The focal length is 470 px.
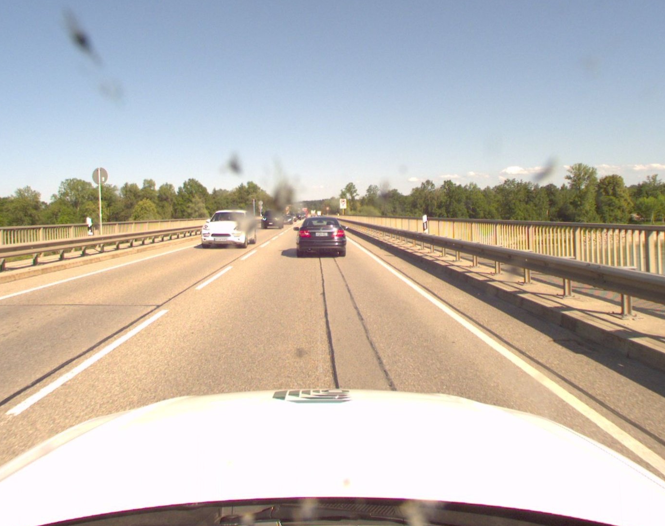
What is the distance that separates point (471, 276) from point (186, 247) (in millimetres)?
13892

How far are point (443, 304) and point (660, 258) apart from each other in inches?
122

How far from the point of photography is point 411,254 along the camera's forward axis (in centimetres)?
1548

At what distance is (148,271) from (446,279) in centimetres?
739

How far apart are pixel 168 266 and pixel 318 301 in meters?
6.97

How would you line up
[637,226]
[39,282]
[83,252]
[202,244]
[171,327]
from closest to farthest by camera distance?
[171,327]
[637,226]
[39,282]
[83,252]
[202,244]

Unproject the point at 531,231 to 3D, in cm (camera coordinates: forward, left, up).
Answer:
(1088, -447, 74)

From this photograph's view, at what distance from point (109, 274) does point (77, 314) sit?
15.6 ft

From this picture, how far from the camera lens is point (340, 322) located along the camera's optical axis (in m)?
6.54

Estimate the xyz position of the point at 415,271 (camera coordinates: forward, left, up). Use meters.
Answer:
(11.64, -1.96, -0.18)

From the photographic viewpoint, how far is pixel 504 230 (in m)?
12.4

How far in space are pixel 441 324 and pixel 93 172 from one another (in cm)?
1408

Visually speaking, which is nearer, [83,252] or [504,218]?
[504,218]

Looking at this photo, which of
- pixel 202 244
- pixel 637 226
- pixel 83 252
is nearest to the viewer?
pixel 637 226

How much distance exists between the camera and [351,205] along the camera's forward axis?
251ft

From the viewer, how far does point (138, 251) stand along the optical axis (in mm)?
17815

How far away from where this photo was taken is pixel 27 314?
6.86 m

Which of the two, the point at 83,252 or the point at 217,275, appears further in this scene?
the point at 83,252

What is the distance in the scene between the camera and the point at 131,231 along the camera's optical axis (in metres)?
17.7

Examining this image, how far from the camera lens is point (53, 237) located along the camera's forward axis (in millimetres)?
14797

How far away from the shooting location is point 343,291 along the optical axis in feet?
29.3

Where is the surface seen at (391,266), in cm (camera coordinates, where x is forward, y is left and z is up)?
(1276, -152, -6)

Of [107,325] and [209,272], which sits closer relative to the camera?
[107,325]
